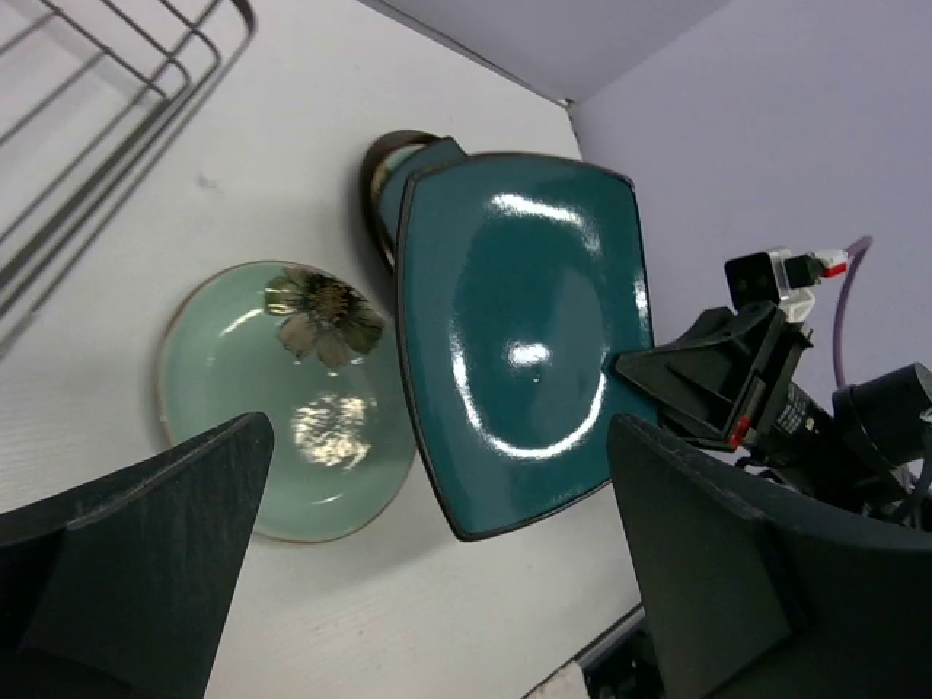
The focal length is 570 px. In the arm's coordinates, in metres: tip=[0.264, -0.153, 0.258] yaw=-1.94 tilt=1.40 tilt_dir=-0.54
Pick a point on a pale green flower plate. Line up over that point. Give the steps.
Pale green flower plate: pixel (277, 393)
Where the gripper would land: (130, 526)
Offset right in the image ≈ 0.071 m
Offset up in the image ≈ 0.097 m
Image right, in the arm's axes = (cos(yaw), sin(yaw)) = (cos(-1.94), sin(-1.94)) = (-0.361, -0.933)
Image up, in the arm's axes = (-sin(yaw), cos(yaw)) = (0.933, -0.361)
Move = offset right × image right + offset up × image up = 0.071 × (-0.361, -0.933) + 0.097 × (0.933, -0.361) = (0.065, -0.101) m
Goal = tip + move = (0.264, -0.153) + (0.065, -0.101) = (0.329, -0.254) m
Length of the move = √(0.065² + (-0.101)²) = 0.120 m
Lined up before the move (within 0.02 m)? 0.120 ≥ 0.02, so no
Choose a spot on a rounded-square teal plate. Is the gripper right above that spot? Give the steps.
Rounded-square teal plate: pixel (524, 350)
Where the gripper would land: (130, 526)
Offset right in the image ≈ 0.100 m
Offset up in the image ≈ 0.074 m
Image right, in the arm's axes = (cos(yaw), sin(yaw)) = (cos(-1.94), sin(-1.94)) = (-0.361, -0.933)
Image up, in the arm's axes = (-sin(yaw), cos(yaw)) = (0.933, -0.361)
Move = offset right × image right + offset up × image up = 0.100 × (-0.361, -0.933) + 0.074 × (0.933, -0.361) = (0.033, -0.120) m
Goal = tip + move = (0.264, -0.153) + (0.033, -0.120) = (0.297, -0.273) m
Length of the move = √(0.033² + (-0.120)²) = 0.124 m
Lined up (within 0.02 m)? 0.124 ≥ 0.02, so no
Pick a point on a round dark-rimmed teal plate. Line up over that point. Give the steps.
Round dark-rimmed teal plate: pixel (386, 182)
Where the gripper would land: (130, 526)
Offset right in the image ≈ 0.118 m
Offset up in the image ≈ 0.292 m
Image right, in the arm's axes = (cos(yaw), sin(yaw)) = (cos(-1.94), sin(-1.94)) = (-0.361, -0.933)
Image up, in the arm's axes = (-sin(yaw), cos(yaw)) = (0.933, -0.361)
Move = offset right × image right + offset up × image up = 0.118 × (-0.361, -0.933) + 0.292 × (0.933, -0.361) = (0.230, -0.216) m
Goal = tip + move = (0.264, -0.153) + (0.230, -0.216) = (0.494, -0.369) m
Length of the move = √(0.230² + (-0.216)²) = 0.316 m
Lined up before the move (within 0.02 m)? 0.316 ≥ 0.02, so no
